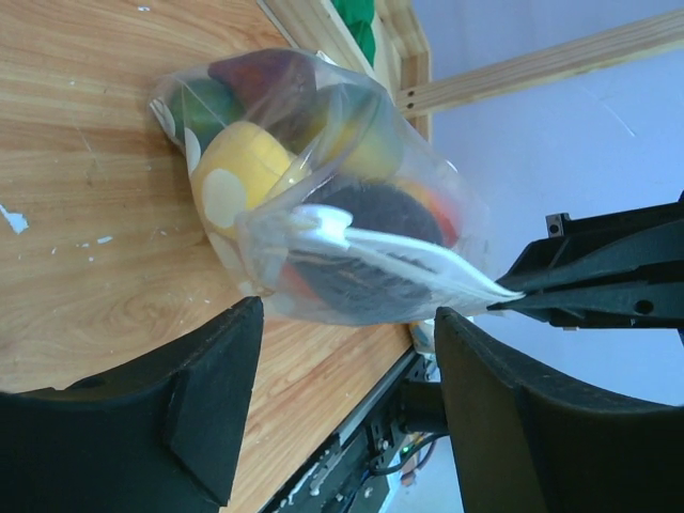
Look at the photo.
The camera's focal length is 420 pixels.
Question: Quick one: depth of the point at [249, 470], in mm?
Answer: about 301 millimeters

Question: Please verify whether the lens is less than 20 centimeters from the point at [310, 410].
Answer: no

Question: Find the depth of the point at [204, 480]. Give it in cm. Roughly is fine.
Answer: about 9 centimeters

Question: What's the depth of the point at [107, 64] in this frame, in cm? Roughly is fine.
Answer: about 24 centimeters

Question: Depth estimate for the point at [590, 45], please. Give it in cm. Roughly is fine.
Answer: about 53 centimeters

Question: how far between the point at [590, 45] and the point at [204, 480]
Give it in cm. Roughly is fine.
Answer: about 64 centimeters

